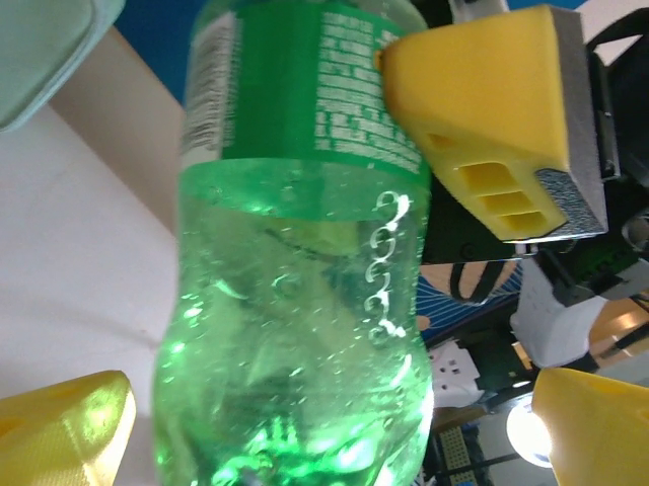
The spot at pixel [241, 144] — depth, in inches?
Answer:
2.9 inches.
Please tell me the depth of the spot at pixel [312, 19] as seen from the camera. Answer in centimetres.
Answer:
7.5 centimetres.
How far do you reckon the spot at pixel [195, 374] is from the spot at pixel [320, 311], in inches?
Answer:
1.0 inches.
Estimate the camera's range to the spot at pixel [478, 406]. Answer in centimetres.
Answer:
43.7 centimetres.
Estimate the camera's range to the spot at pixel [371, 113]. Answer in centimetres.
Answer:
7.5 centimetres.
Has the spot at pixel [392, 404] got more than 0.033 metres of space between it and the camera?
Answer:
Yes.
